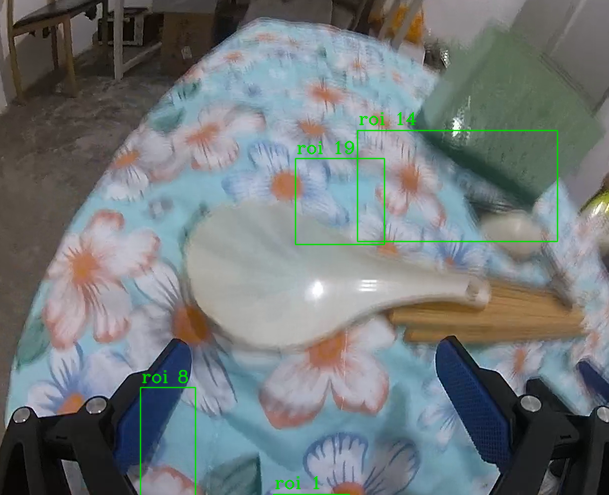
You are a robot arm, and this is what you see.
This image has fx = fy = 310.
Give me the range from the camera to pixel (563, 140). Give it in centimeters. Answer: 21.7
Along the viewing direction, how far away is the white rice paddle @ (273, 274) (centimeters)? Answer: 13.8
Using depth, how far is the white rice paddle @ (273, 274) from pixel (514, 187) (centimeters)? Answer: 29.6
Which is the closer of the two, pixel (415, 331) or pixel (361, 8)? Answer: pixel (415, 331)
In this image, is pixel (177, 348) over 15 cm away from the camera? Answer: No
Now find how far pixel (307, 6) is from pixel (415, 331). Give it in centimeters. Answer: 157.8
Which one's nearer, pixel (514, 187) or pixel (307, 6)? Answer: pixel (514, 187)
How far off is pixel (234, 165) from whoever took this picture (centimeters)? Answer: 16.5
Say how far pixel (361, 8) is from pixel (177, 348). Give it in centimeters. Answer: 187.4
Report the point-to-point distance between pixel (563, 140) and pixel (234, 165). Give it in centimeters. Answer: 31.7
